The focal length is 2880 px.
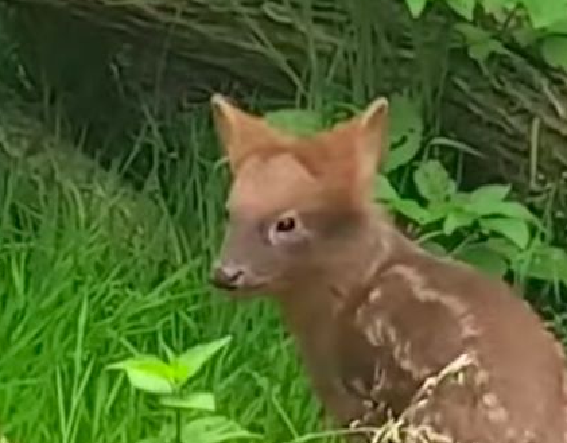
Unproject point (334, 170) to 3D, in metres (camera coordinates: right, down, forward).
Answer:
(0.09, -0.09, 4.86)

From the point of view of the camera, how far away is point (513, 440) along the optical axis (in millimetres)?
4532

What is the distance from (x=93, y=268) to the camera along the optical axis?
18.4 feet

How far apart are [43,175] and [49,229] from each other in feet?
0.91

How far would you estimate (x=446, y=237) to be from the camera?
5431mm

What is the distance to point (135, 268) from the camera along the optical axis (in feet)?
18.5

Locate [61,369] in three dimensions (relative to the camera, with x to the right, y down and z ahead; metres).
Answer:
(-0.40, 0.26, 5.13)

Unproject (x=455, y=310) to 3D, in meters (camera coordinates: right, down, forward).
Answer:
(0.28, 0.15, 4.71)

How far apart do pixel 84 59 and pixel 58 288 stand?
91cm

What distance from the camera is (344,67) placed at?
5.59 metres

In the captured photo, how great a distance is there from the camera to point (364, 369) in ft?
15.6

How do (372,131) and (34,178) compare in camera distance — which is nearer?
(372,131)

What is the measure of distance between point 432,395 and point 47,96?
73.0 inches

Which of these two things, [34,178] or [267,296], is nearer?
[267,296]

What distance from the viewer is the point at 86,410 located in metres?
5.00

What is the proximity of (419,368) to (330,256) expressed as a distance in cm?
29

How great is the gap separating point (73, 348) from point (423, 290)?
2.57 feet

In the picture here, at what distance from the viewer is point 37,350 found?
524 cm

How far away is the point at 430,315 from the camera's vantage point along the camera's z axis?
472 cm

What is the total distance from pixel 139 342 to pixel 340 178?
27.8 inches
